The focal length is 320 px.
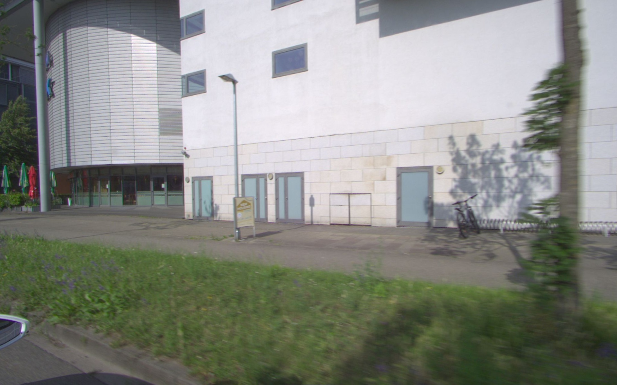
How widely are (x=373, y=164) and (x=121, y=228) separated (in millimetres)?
10925

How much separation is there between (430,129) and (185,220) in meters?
12.3

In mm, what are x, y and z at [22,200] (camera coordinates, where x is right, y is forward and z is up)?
(-23500, 25908, -133)

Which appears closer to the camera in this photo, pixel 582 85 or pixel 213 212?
pixel 582 85

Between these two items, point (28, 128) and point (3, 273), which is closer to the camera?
point (3, 273)

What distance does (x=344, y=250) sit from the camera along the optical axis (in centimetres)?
756

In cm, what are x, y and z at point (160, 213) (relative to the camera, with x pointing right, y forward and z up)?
(-920, 1951, -91)

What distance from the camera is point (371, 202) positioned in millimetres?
12230

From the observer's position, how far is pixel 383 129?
1197cm

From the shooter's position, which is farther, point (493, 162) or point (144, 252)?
point (493, 162)

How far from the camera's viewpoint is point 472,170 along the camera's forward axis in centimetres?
1059

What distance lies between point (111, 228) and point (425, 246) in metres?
12.6

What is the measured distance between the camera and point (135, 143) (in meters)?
24.3

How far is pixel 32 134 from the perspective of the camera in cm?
4658

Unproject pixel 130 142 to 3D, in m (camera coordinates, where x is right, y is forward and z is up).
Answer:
(-13.75, 24.33, 4.16)

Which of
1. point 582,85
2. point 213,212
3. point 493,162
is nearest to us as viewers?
point 582,85

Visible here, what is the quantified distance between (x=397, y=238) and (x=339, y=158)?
15.3 ft

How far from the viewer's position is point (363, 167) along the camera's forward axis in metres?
12.4

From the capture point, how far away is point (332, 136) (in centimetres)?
1292

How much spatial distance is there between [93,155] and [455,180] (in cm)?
2631

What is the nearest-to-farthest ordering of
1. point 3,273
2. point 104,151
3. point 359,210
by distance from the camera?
point 3,273 → point 359,210 → point 104,151

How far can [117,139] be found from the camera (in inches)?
961

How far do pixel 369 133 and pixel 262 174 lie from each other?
527 cm
